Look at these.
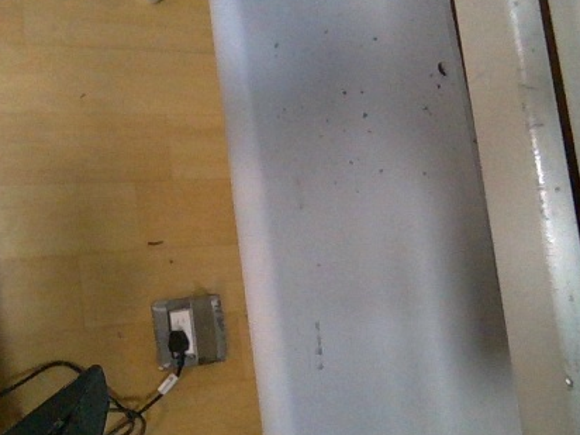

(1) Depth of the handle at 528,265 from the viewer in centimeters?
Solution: 9.0 cm.
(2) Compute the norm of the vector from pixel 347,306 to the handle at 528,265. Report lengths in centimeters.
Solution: 17.3 cm.
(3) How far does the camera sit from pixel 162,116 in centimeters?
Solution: 106.2 cm.
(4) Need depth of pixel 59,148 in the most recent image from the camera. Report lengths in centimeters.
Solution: 97.9 cm.
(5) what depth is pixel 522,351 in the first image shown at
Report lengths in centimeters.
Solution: 9.1 cm.
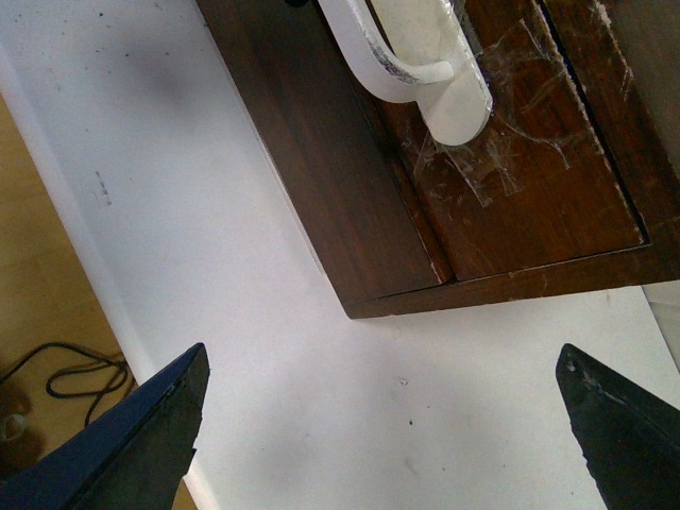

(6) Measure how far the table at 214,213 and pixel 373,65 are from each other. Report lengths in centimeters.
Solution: 17.0 cm.
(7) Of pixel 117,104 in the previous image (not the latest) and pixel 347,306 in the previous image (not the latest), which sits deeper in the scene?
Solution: Pixel 117,104 in the previous image (not the latest).
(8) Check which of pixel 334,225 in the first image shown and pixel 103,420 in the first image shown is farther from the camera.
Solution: Pixel 334,225 in the first image shown.
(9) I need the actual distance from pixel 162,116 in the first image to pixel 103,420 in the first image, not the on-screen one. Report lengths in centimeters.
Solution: 101.3 cm.
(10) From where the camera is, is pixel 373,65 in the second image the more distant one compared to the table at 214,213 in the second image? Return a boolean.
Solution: False
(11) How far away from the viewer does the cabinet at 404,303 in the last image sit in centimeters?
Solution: 23.4 cm.
